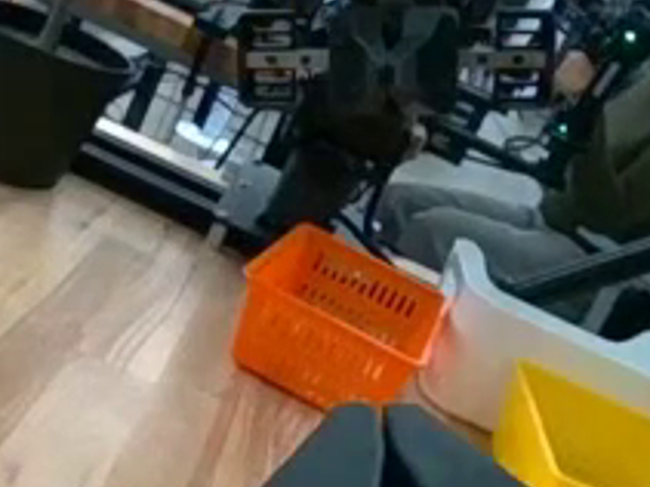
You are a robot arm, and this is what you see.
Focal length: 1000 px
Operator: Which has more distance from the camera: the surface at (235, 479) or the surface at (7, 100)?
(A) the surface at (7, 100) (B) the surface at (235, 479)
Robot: A
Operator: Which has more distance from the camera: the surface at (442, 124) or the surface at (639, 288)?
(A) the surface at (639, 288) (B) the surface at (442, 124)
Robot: A
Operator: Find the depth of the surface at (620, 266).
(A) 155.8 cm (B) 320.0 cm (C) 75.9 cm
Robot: C
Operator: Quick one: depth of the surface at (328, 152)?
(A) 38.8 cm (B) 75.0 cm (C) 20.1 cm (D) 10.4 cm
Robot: B
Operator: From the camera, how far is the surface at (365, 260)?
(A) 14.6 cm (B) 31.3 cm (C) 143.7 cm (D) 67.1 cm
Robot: D
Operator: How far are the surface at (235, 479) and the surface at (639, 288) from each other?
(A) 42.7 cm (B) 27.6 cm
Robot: A
